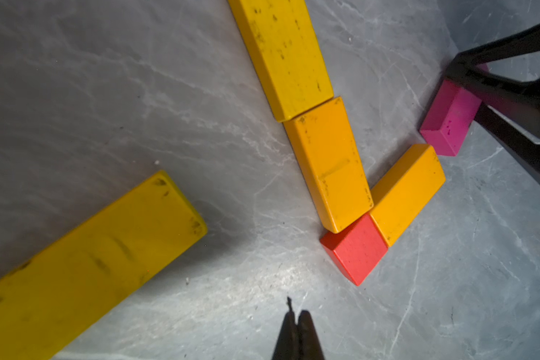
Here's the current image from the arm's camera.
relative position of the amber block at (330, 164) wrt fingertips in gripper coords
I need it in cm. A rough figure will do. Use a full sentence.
To bring the fingertips to the amber block at (330, 164), the gripper must move 2 centimeters to the right, 4 centimeters up and 5 centimeters forward.
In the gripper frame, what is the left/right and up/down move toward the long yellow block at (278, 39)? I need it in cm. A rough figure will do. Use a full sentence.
To line the gripper up with the long yellow block at (278, 39), it should move 1 centimeter to the left and 9 centimeters up.
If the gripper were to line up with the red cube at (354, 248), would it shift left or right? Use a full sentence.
With respect to the fingers, the red cube at (354, 248) is located on the right.
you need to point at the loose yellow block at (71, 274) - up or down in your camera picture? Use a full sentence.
As shown by the wrist cam, the gripper reaches the loose yellow block at (71, 274) in aim by moving up.
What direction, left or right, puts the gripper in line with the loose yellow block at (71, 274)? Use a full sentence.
Relative to the end effector, the loose yellow block at (71, 274) falls on the left.
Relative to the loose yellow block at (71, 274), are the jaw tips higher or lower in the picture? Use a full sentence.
In the picture, the jaw tips appear lower than the loose yellow block at (71, 274).
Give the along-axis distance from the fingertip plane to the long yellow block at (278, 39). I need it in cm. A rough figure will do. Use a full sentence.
The forward distance from the fingertips along the approach axis to the long yellow block at (278, 39) is 6 centimeters.
